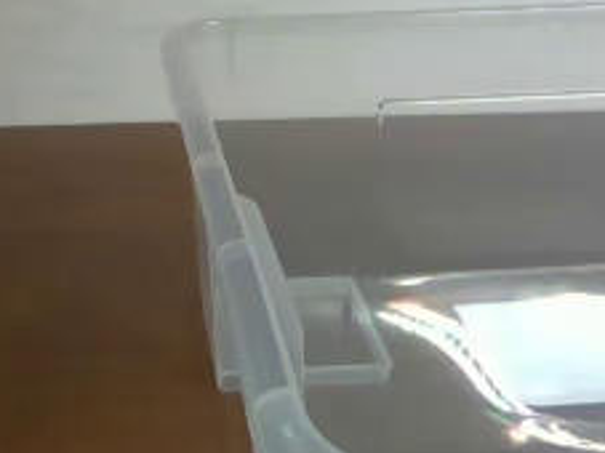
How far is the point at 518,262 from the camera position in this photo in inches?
18.39

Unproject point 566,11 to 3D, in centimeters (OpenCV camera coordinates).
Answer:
(11.1, -9.3, 40.6)

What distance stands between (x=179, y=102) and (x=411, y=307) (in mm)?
180

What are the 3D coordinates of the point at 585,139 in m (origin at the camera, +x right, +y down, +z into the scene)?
(0.126, -0.040, 0.433)

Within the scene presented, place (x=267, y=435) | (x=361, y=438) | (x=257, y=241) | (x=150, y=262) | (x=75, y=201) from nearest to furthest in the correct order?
(x=267, y=435), (x=257, y=241), (x=361, y=438), (x=150, y=262), (x=75, y=201)

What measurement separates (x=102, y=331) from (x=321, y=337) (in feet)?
0.337

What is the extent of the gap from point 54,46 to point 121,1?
57 mm

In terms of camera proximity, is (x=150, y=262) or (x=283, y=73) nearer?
(x=283, y=73)

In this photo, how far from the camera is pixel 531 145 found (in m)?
0.428

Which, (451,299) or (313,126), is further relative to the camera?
(451,299)

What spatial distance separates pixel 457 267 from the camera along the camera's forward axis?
462mm

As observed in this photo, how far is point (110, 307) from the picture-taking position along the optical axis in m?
0.424

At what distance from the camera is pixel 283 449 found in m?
0.154

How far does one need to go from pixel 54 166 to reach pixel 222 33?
0.226 m

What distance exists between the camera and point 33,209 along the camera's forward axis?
0.505 m

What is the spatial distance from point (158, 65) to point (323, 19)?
246mm

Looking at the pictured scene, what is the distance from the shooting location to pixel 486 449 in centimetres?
35.9

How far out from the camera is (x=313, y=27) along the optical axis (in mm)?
385

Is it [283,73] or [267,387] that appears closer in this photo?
[267,387]

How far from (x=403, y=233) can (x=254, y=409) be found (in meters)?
0.285

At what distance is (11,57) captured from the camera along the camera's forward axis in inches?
22.93

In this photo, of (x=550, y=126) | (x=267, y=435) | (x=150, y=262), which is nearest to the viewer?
(x=267, y=435)

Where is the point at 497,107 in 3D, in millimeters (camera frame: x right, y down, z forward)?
(84, -53, 415)
